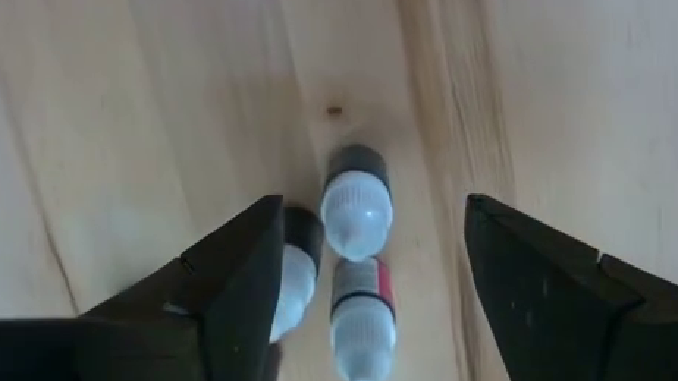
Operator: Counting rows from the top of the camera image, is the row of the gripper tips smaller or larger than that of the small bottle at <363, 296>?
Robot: smaller
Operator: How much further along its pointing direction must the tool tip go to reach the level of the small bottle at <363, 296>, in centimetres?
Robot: 1.3 centimetres
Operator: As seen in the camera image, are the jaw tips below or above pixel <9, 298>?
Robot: above
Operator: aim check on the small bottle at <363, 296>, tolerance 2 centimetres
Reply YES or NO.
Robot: NO
